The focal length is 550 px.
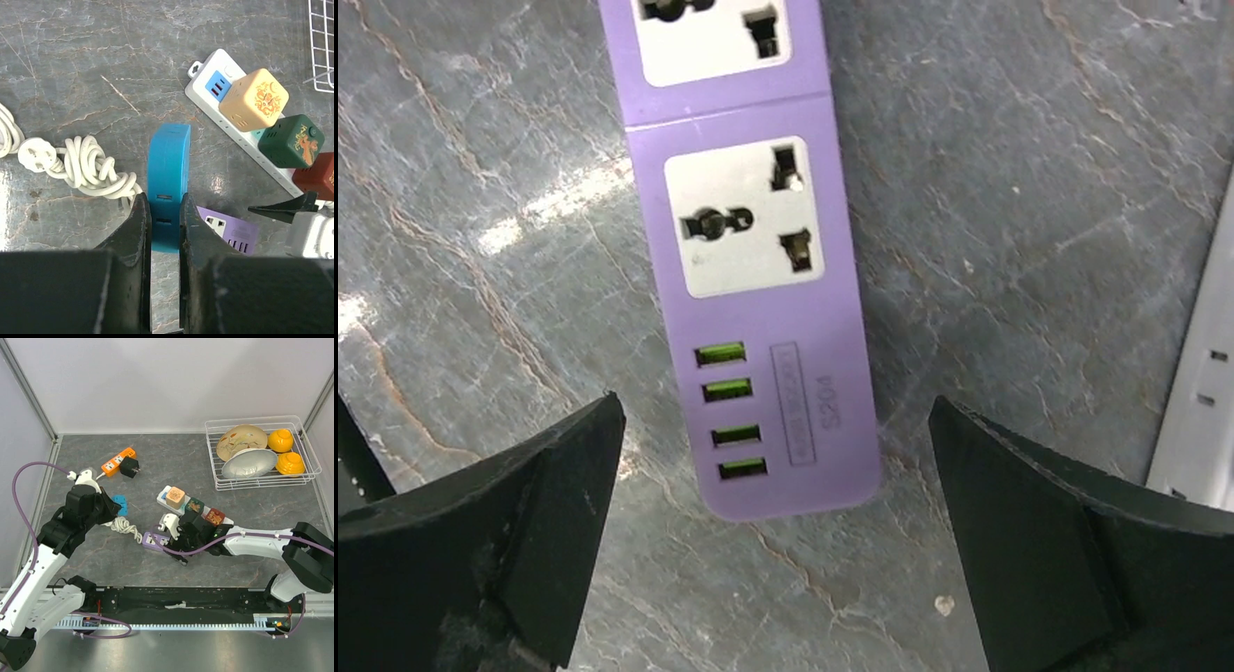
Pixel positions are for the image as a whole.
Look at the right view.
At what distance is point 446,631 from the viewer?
73 millimetres

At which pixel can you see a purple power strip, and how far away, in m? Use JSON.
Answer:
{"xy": [744, 268], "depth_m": 0.132}

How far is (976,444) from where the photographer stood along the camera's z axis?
11.3 cm

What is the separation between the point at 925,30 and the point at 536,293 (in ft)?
0.453

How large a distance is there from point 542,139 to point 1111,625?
173mm

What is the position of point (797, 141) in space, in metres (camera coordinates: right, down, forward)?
(0.003, -0.045, 0.126)

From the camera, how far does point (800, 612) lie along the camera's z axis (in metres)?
0.183

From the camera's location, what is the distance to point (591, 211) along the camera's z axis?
163 millimetres

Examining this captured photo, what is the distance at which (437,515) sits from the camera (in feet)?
0.248

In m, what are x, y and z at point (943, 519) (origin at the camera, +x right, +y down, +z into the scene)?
(0.052, 0.059, 0.177)

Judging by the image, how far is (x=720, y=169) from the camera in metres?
0.127

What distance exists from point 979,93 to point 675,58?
3.47 inches

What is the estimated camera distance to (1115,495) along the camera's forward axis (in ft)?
0.265

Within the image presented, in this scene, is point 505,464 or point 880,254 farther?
point 880,254

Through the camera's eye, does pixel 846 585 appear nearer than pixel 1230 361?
No

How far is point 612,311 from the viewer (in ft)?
0.551

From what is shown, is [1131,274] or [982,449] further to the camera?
[1131,274]

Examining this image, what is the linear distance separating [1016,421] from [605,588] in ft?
0.477
